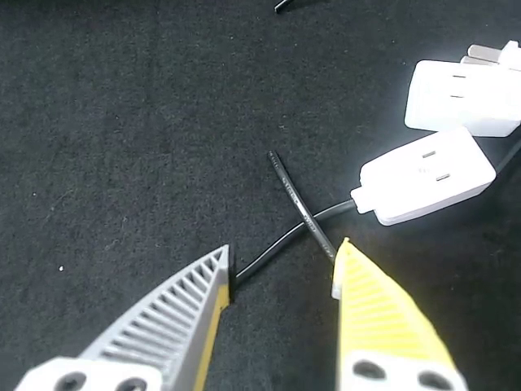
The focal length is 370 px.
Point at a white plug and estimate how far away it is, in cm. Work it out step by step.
Location: (440, 170)
Edges: (356, 203), (483, 153)
Span in pixels = √((483 − 356)² + (203 − 153)²) = 136 px
Physical span ≈ 5.7 cm
Distance from the camera = focal length × physical span / span in pixels = 370 × 5.7 / 136 = 15.5 cm
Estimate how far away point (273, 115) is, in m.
0.206
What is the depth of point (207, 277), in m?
0.109
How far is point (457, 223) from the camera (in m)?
0.169
